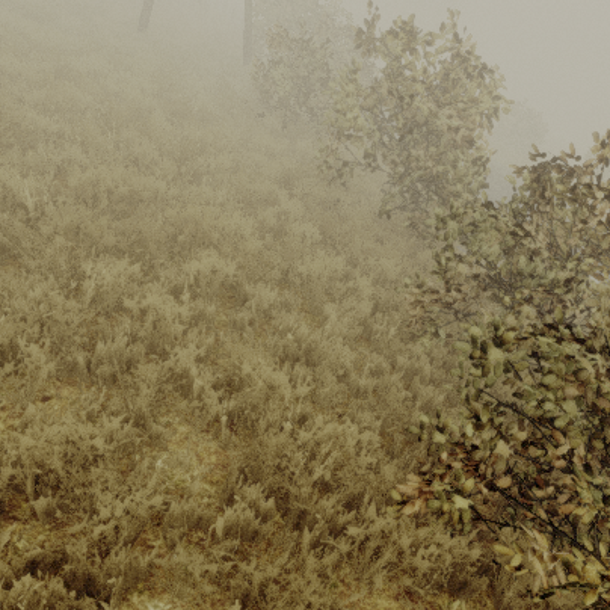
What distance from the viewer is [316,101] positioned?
12.6 m

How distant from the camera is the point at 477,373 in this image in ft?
9.74

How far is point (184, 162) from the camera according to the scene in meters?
8.31

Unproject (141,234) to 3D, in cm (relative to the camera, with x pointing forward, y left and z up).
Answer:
(549, 171, 73)

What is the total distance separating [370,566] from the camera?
322cm

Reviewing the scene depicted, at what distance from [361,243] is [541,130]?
2670 cm

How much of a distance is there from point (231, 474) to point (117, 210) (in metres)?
4.10

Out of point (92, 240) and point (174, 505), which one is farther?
point (92, 240)

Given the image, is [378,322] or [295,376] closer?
[295,376]

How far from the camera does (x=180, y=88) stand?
39.4 ft

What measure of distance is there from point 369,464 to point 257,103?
39.5 ft

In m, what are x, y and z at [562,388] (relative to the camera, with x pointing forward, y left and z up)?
(2.64, -1.51, -0.49)

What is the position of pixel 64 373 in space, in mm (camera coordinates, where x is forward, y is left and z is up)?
(4092, 1877, -563)

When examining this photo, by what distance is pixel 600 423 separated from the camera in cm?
261

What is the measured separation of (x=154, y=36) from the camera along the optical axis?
16.5 meters

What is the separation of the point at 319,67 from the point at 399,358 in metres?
8.78

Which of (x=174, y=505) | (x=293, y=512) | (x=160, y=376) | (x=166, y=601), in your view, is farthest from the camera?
(x=160, y=376)

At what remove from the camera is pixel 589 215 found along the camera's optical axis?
3.84 meters

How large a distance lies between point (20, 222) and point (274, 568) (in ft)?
13.3

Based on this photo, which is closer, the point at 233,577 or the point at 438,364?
the point at 233,577

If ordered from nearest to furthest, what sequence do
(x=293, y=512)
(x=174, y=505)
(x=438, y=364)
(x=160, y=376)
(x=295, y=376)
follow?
1. (x=174, y=505)
2. (x=293, y=512)
3. (x=160, y=376)
4. (x=295, y=376)
5. (x=438, y=364)

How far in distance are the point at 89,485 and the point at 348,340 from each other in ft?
9.98

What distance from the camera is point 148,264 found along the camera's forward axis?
5.44m
